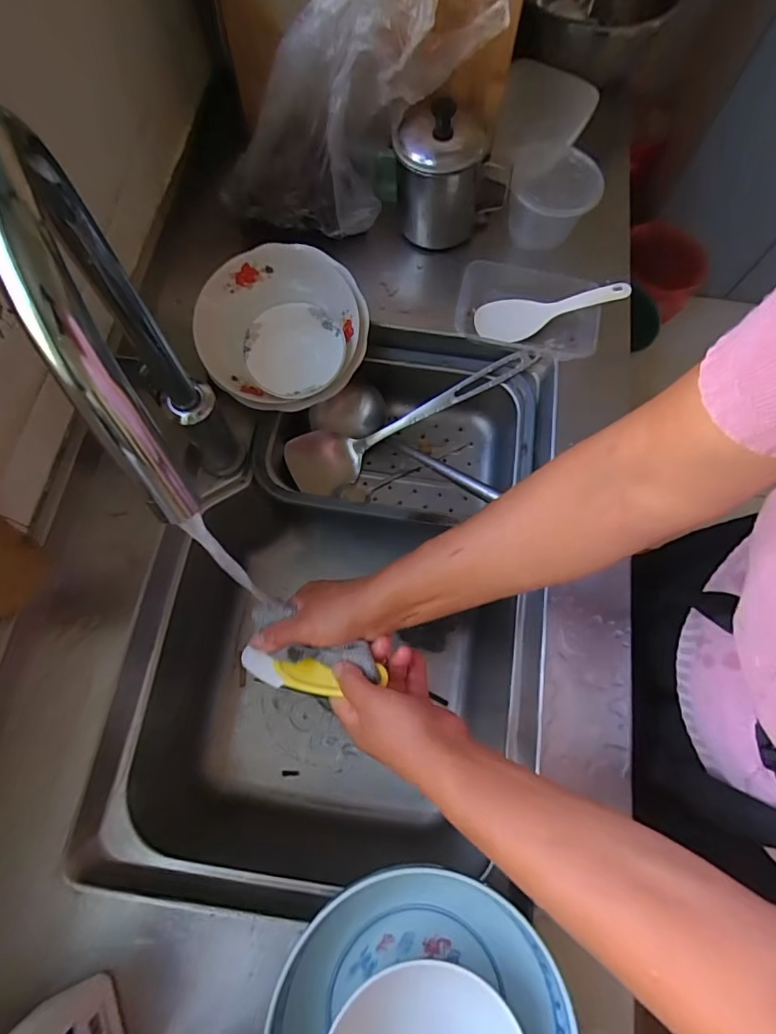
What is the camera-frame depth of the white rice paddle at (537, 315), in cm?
63.6
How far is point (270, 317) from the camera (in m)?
0.552
